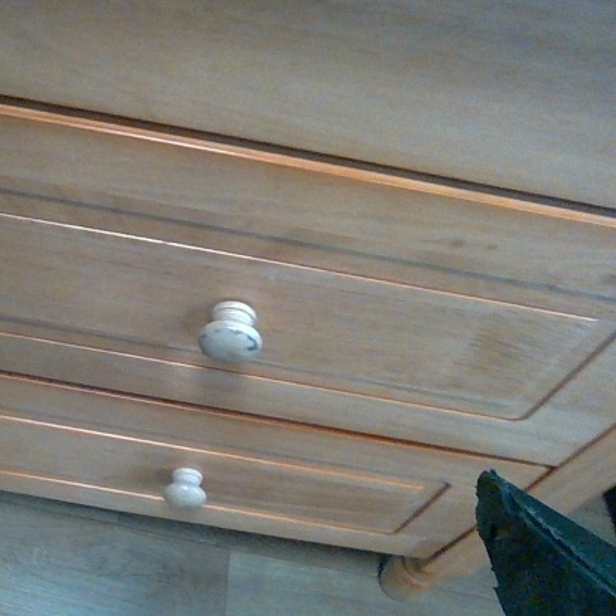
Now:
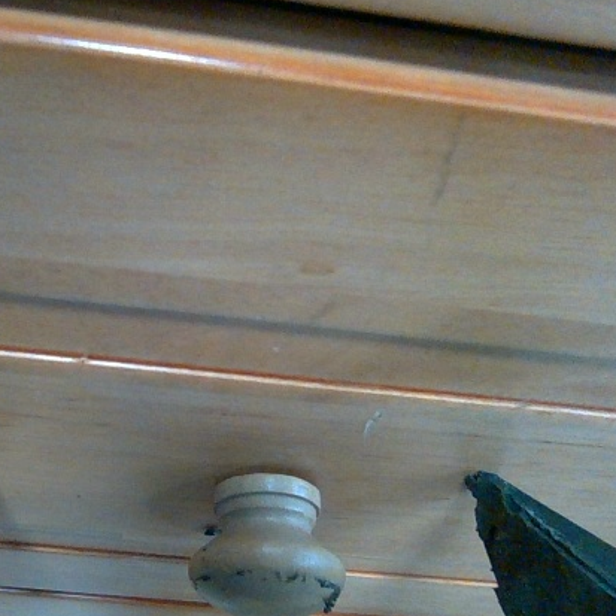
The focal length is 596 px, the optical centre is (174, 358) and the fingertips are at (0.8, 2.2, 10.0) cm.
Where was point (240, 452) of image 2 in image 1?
[222, 290]
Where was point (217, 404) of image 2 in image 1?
[212, 264]
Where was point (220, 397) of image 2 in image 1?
[213, 261]
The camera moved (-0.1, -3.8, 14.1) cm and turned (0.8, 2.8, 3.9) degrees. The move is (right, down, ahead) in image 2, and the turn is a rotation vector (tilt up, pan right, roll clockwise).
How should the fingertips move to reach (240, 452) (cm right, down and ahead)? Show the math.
Same point in image 1: (222, 290)
Lens distortion: small
With the camera's turn undone = (222, 290) rotated by (-0.8, -2.8, -3.9) degrees = (188, 296)
Shift in y = 296 − 452 = -156 px
Pixels from centre = 296 − 358 = -62 px
Depth = (focal length × move down − pixels from centre × move ahead) / shift = (596 × (-3.8) − (-62) × 14.1) / (-156) = (-2264.8 − (-874.2)) / (-156) = -1390.6 / (-156) = 8.9 cm
Right of the camera = (x − centre x) × depth / focal length = (240 − 174) × 8.9 / 596 = 1.0 cm
Down from the camera = (y − centre y) × depth / focal length = (452 − 358) × 8.9 / 596 = 1.4 cm
From the fingertips = (right, down, depth) − fingertips = (1.0, 1.4, 8.9) − (0.8, 2.2, 10.0) = (0.2, -0.8, -1.1) cm
Would the fingertips close on that exact spot? maybe
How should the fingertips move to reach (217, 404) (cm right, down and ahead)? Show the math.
Same point in image 1: (212, 264)
Lens distortion: small
With the camera's turn undone = (212, 264) rotated by (-0.8, -2.8, -3.9) degrees = (177, 271)
Shift in y = 271 − 404 = -133 px
Pixels from centre = 271 − 358 = -87 px
Depth = (focal length × move down − pixels from centre × move ahead) / shift = (596 × (-3.8) − (-87) × 14.1) / (-133) = (-2264.8 − (-1226.7)) / (-133) = -1038.1 / (-133) = 7.8 cm
Right of the camera = (x − centre x) × depth / focal length = (217 − 174) × 7.8 / 596 = 0.6 cm
Down from the camera = (y − centre y) × depth / focal length = (404 − 358) × 7.8 / 596 = 0.6 cm
From the fingertips = (right, down, depth) − fingertips = (0.6, 0.6, 7.8) − (0.8, 2.2, 10.0) = (-0.2, -1.6, -2.2) cm
Would the fingertips close on that exact spot? no
